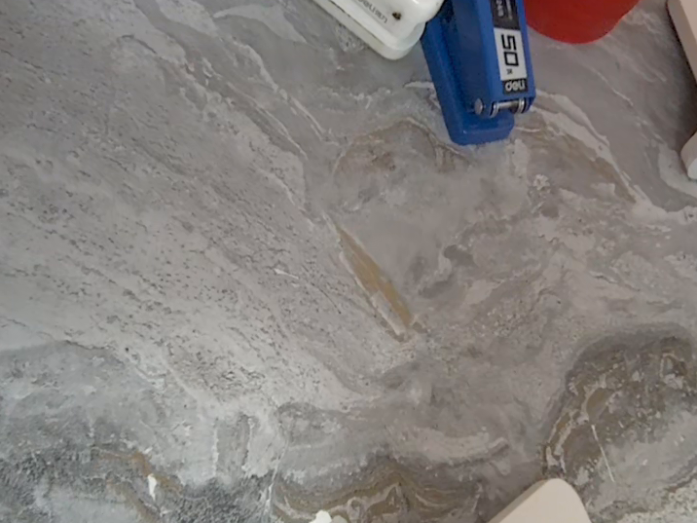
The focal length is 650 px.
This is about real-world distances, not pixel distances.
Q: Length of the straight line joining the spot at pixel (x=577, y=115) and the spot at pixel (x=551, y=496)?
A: Just about 17 cm.
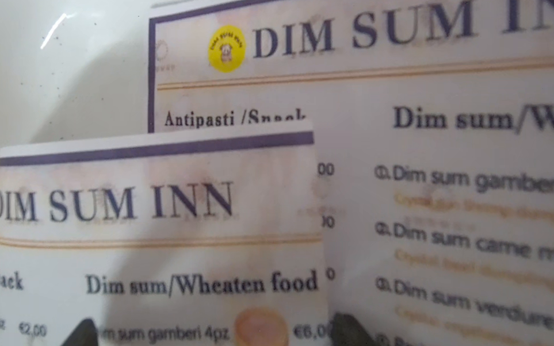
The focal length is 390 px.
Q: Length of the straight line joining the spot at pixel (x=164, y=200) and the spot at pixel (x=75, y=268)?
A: Just about 3 cm.
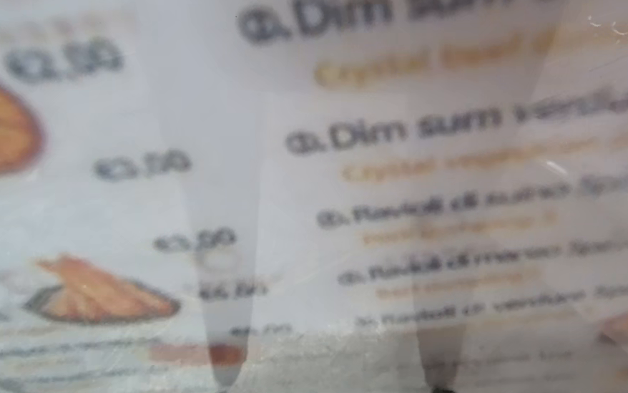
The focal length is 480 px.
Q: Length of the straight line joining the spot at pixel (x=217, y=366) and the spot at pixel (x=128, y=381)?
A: Just about 2 cm.
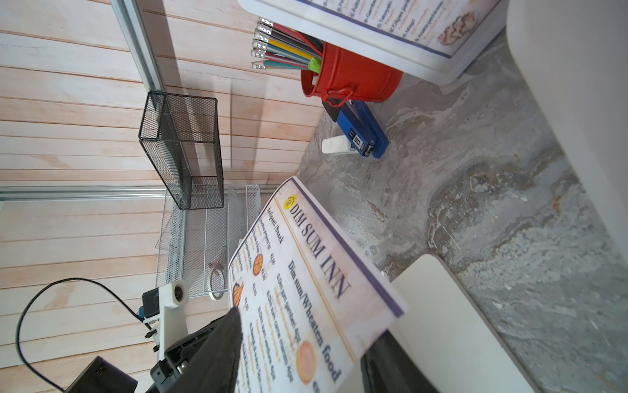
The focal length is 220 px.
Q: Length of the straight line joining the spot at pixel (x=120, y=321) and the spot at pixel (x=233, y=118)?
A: Just about 69 cm.
